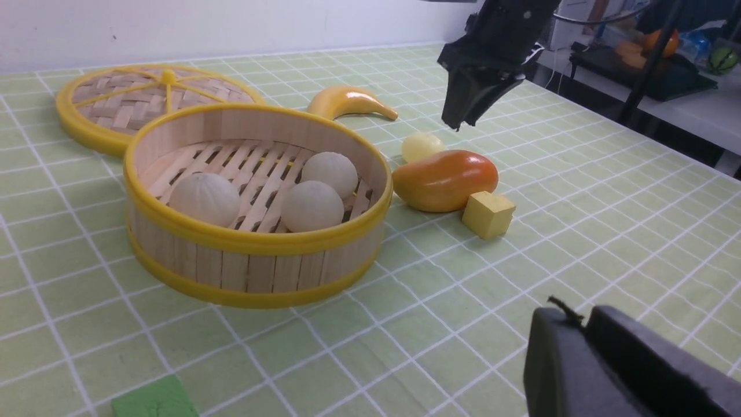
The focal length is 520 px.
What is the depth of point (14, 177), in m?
0.462
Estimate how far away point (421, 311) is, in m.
0.423
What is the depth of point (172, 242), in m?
0.370
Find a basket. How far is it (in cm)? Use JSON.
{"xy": [250, 265], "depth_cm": 37.0}
